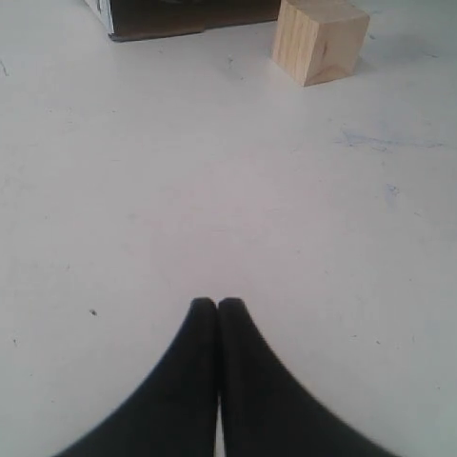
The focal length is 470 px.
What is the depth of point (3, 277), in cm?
26.4
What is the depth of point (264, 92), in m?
0.43
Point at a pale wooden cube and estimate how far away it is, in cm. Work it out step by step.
Location: (318, 39)
Edge pixels: (273, 43), (363, 43)
Span in pixels = 363 − 273 = 90 px
True span ≈ 8.4 cm
Distance = focal length × true span ÷ span in pixels = 470 × 8.4 ÷ 90 = 43.9 cm
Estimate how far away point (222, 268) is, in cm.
28.1
